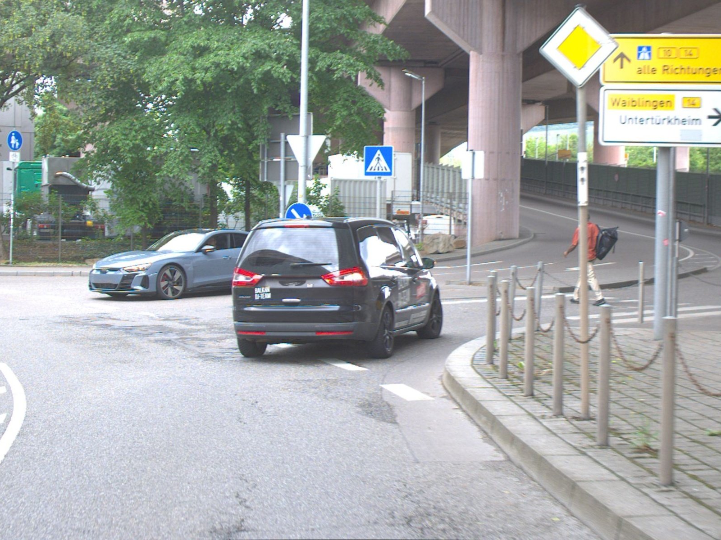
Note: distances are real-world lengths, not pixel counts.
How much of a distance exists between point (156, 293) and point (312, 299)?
13.4 metres

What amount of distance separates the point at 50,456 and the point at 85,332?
1229cm

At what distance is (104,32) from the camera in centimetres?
4571

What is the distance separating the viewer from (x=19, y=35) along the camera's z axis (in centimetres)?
4391

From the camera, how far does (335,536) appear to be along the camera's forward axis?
26.6 feet

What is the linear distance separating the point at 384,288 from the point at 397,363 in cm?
94

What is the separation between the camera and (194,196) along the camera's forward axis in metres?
47.3

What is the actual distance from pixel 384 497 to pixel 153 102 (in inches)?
1527

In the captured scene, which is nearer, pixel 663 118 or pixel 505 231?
pixel 663 118

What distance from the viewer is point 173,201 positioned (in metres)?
52.5

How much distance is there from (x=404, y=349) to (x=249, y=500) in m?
9.68

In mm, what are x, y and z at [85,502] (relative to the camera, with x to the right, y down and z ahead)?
(-1613, 1360, 9047)

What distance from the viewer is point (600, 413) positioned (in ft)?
36.6

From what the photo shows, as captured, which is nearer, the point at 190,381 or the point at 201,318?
the point at 190,381

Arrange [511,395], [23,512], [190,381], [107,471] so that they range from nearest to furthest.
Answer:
[23,512] < [107,471] < [511,395] < [190,381]

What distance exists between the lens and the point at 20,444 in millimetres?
11547

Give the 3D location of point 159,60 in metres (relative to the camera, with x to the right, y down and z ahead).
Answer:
(-5.93, -6.18, 45.57)

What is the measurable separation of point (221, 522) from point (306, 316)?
30.8 ft

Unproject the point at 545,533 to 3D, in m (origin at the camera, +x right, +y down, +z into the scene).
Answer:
(0.98, 1.39, 8.22)

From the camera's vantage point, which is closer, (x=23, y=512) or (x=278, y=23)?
(x=23, y=512)

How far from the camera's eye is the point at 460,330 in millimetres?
23395

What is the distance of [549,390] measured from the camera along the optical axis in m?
13.6

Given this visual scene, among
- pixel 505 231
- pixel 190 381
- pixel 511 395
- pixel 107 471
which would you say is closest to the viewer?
pixel 107 471
